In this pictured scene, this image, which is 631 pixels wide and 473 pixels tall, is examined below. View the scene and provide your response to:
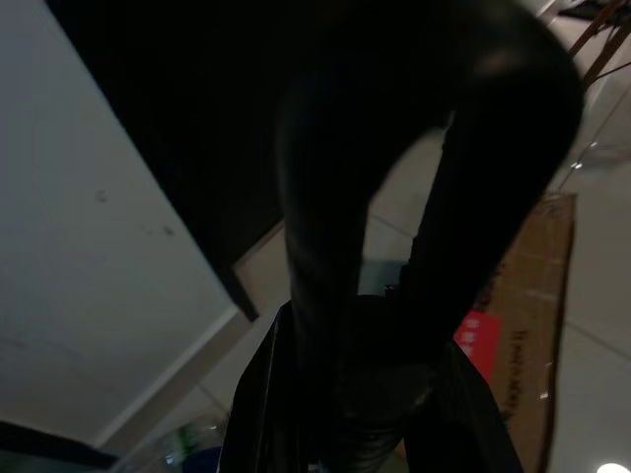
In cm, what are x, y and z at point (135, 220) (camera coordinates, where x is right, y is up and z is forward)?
(-24.3, 1.8, 53.1)

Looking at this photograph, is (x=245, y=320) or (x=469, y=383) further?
(x=245, y=320)

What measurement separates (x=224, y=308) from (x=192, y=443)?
0.824 feet

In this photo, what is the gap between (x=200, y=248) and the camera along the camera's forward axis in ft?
2.199

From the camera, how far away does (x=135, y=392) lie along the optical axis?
701mm

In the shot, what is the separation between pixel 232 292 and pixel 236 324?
0.269 ft

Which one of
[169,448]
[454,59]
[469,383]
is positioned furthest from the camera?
[169,448]

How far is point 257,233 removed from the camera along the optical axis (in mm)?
941

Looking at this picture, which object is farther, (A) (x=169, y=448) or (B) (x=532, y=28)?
(A) (x=169, y=448)

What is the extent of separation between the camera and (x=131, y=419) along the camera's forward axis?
0.713m

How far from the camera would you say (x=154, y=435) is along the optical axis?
0.757m

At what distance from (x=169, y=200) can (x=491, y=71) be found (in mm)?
565

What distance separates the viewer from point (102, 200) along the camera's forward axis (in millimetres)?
479

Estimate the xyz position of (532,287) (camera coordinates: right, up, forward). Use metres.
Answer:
(0.318, -0.079, 0.585)

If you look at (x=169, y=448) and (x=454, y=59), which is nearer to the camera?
(x=454, y=59)

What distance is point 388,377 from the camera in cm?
6.7

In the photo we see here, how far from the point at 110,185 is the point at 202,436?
1.676ft

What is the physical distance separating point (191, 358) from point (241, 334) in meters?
0.119

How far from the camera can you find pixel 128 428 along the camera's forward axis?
71.6 cm

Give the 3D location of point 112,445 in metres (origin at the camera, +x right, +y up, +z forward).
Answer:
(-0.364, -0.378, 0.705)

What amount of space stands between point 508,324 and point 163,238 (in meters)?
0.521

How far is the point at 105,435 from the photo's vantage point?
69.0 cm

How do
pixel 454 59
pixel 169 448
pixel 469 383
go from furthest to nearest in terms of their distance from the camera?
pixel 169 448, pixel 469 383, pixel 454 59
